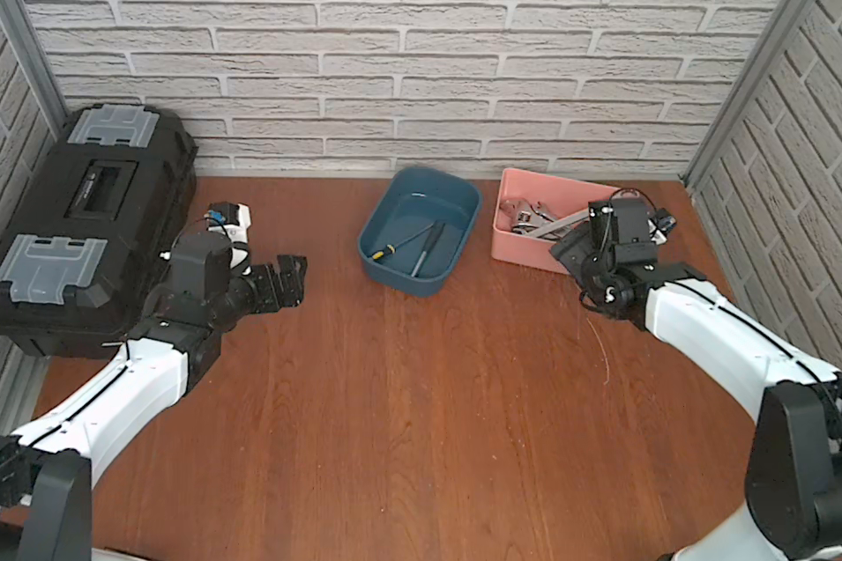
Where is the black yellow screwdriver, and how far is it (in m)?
(385, 249), 1.105 m
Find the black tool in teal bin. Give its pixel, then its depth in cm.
(428, 229), 114.3 cm
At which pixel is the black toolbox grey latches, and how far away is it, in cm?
(75, 268), 86.6 cm
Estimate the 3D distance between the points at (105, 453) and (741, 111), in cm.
112.2
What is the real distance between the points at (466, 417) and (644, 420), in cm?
25.8
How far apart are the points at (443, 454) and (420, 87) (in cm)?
61.4
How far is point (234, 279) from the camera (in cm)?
76.3
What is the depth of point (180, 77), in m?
1.10
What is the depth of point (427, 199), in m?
1.16
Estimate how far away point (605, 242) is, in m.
0.73
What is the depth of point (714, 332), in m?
0.57
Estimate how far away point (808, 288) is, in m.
0.95
